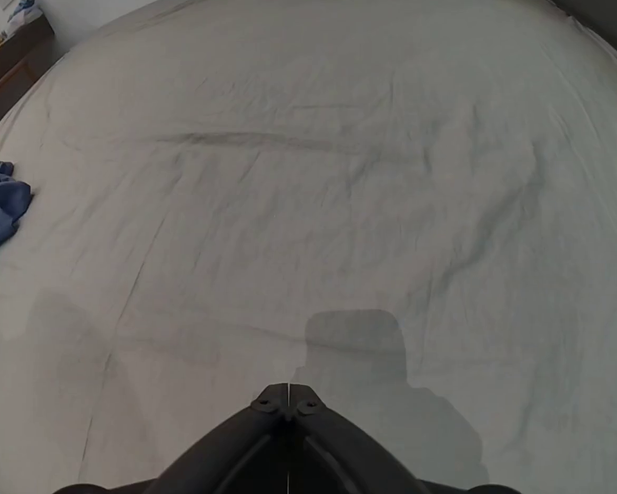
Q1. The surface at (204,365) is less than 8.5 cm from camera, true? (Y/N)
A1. N.

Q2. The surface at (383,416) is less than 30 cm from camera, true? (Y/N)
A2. Y.

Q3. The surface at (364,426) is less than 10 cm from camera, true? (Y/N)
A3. N.

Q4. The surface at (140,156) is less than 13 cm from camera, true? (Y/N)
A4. N.

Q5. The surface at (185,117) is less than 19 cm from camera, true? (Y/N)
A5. N.

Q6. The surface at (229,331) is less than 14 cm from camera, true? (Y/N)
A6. N.

